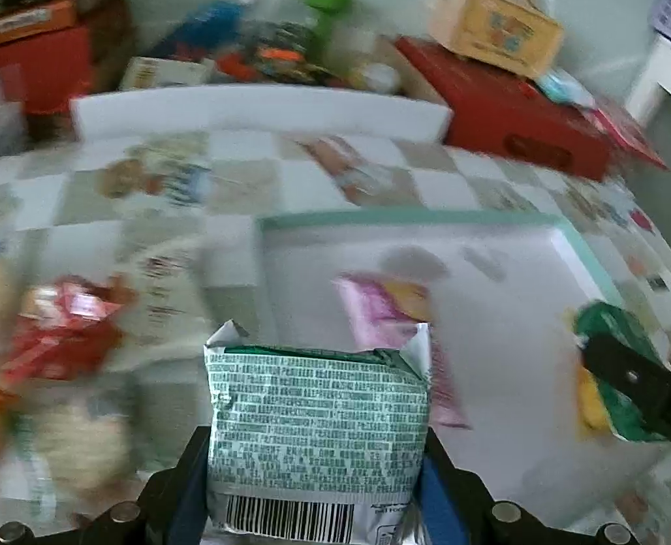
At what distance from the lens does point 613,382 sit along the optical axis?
0.136 meters

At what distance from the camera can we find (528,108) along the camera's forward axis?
1.655 feet

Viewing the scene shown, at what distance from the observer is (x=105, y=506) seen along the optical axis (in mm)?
146

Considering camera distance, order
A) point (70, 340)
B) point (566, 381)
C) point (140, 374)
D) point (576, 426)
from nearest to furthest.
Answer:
point (70, 340)
point (140, 374)
point (576, 426)
point (566, 381)

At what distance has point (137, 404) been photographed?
0.186 meters

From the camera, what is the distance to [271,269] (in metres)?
0.258

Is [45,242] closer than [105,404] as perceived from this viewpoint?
No

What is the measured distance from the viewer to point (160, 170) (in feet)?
0.998

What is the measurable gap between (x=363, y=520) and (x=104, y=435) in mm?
135

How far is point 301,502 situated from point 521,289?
0.268 meters

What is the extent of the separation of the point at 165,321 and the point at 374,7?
628 mm

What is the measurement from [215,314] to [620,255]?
16.52 inches

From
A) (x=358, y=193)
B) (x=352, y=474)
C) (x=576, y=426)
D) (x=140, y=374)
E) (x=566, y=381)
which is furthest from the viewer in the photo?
(x=358, y=193)

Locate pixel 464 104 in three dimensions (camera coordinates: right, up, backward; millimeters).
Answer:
(166, 222, -471)

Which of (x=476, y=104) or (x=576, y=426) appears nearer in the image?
(x=576, y=426)

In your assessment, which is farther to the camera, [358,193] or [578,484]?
[358,193]

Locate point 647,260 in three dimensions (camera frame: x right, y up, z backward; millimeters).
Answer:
(365, 31, -367)

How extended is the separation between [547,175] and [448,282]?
0.905 ft

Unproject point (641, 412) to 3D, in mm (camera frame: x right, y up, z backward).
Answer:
(126, -50, -120)

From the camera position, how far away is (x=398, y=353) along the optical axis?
11.1 cm

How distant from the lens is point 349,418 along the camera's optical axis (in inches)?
3.73

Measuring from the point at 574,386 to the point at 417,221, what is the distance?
169 mm

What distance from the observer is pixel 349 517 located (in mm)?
88
